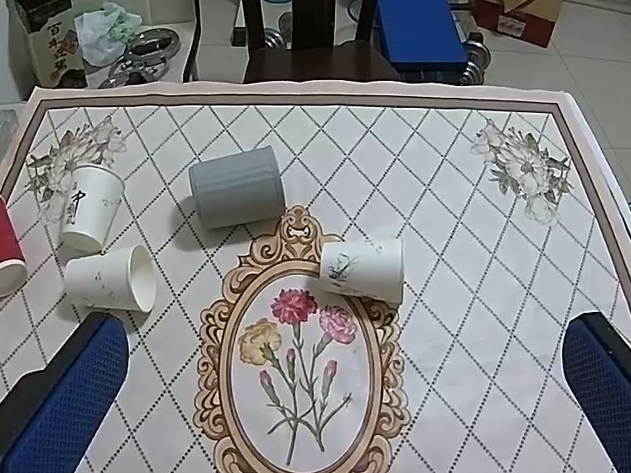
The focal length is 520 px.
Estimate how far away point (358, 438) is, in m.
0.458
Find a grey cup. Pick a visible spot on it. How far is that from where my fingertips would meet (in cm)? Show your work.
Where the fingertips would meet: pixel (349, 310), depth: about 12.9 cm
Grey cup: pixel (234, 190), depth: about 56.4 cm
Forward = object depth - fingertip depth = 56.4 - 12.9 = 43.5 cm
Right of the fingertips: about -12.3 cm
Down from the fingertips: about -1.2 cm
Total distance = sqrt(forward^2 + right^2 + down^2) = sqrt(43.5^2 + (-12.3)^2 + (-1.2)^2) = 45.2 cm
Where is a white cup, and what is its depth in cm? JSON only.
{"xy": [121, 277], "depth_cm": 48.3}
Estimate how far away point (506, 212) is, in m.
0.660
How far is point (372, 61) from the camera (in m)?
1.411
